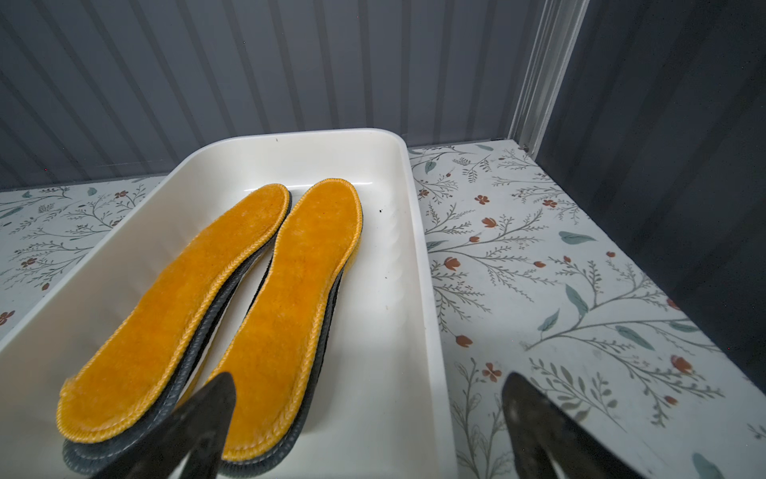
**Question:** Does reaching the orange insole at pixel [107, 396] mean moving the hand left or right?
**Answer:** Left for the orange insole at pixel [107, 396].

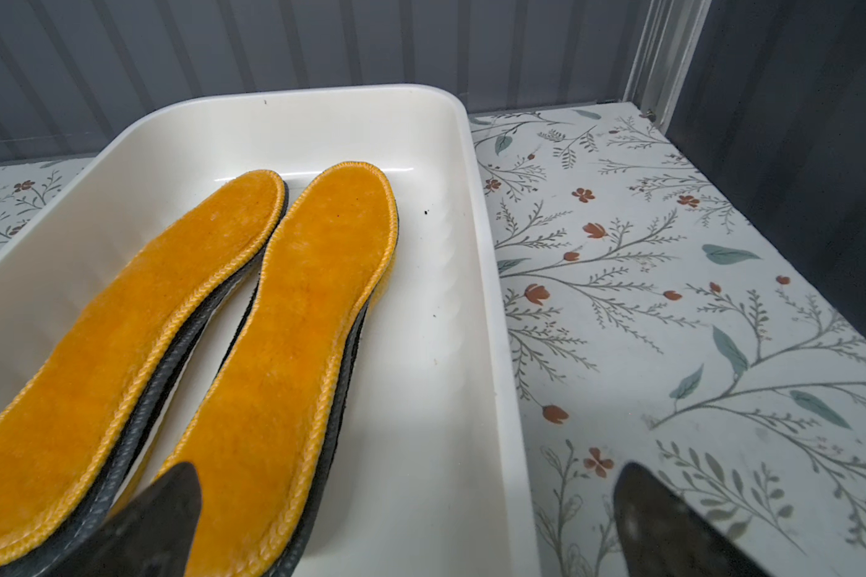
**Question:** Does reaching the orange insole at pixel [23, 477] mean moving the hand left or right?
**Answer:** Left for the orange insole at pixel [23, 477].

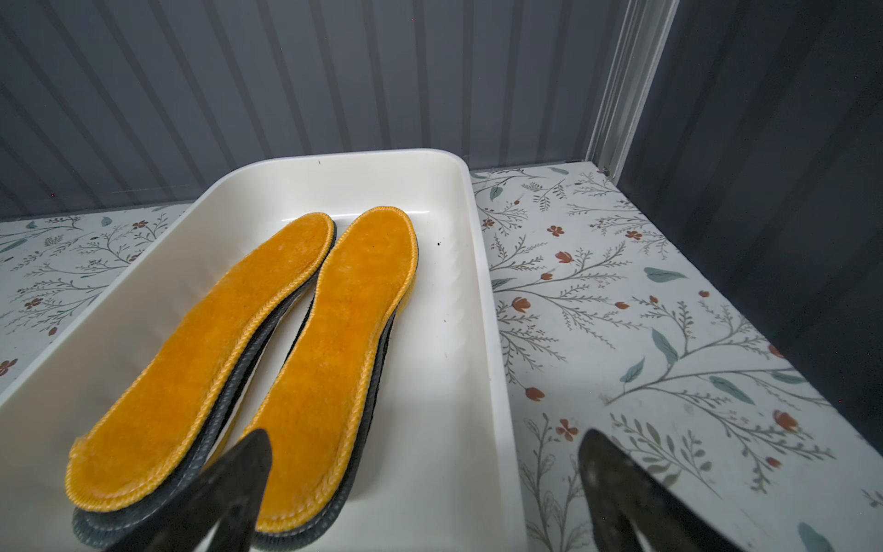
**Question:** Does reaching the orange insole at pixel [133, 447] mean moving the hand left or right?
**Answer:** Left for the orange insole at pixel [133, 447].

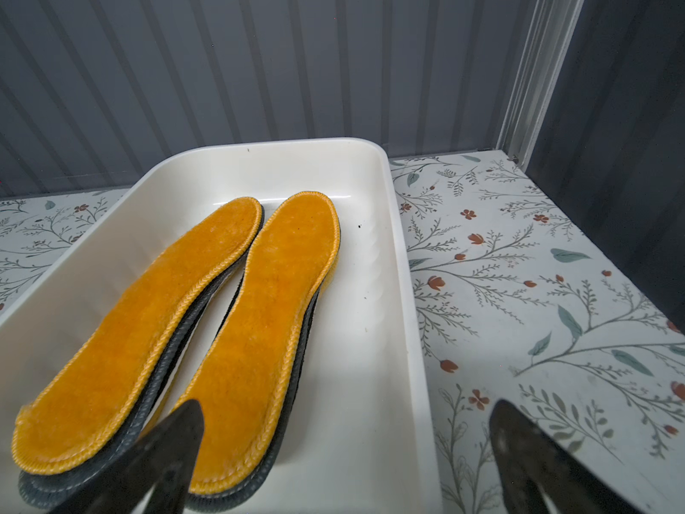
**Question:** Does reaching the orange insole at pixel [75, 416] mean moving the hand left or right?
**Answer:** Left for the orange insole at pixel [75, 416].

